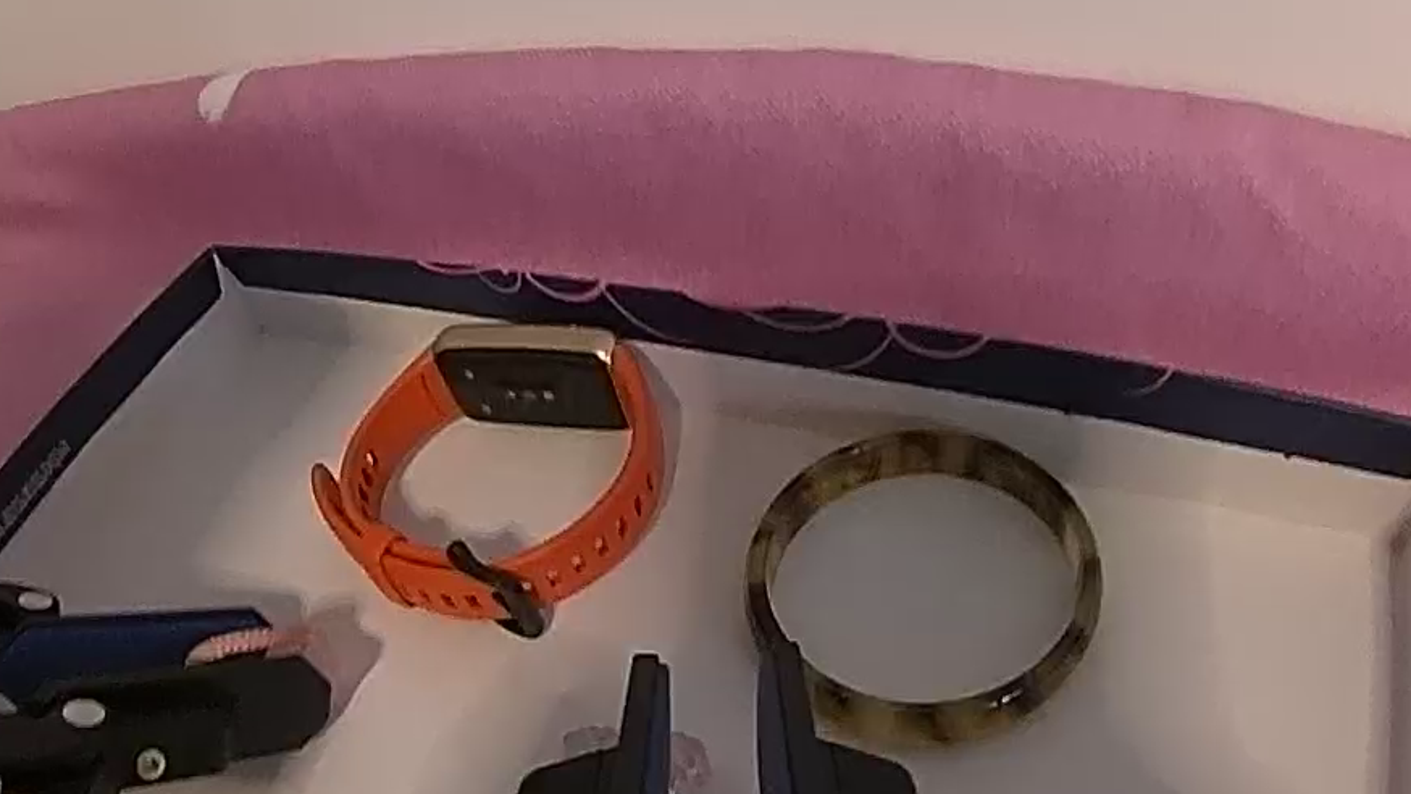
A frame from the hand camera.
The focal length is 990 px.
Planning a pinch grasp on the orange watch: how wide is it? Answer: ~6.7cm.
